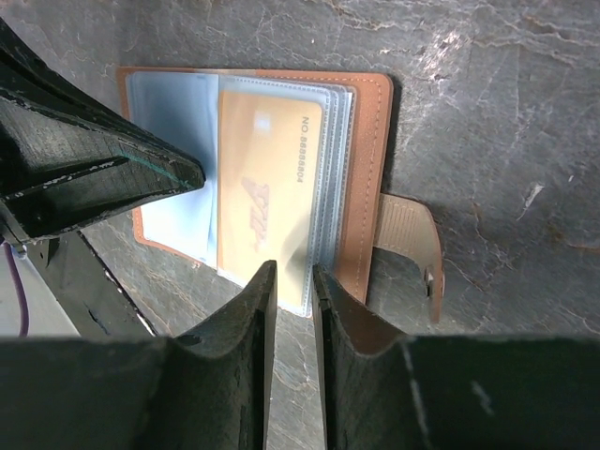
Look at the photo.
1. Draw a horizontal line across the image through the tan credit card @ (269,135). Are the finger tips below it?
Yes.
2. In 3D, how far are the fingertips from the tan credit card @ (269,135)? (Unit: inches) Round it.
2 inches.
